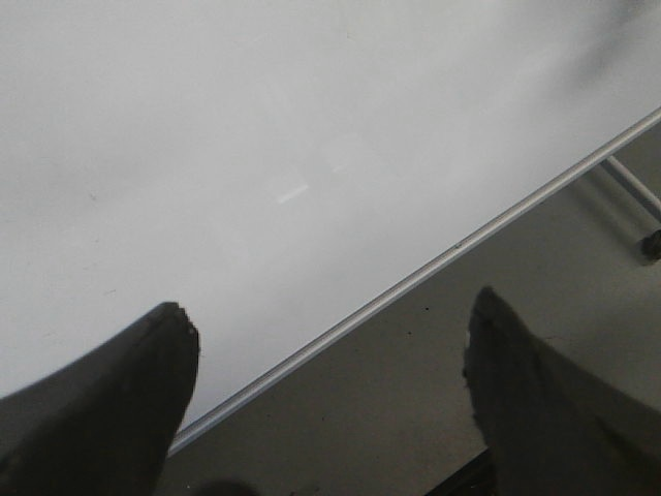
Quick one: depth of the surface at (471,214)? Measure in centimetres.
47.6
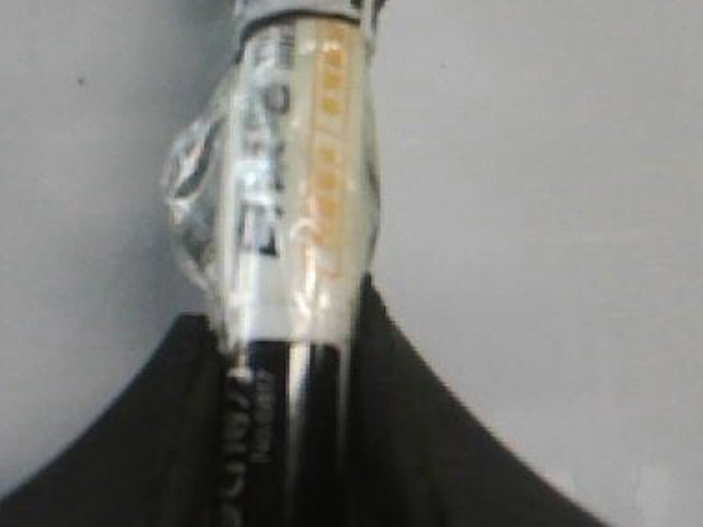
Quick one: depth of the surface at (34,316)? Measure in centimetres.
16.5
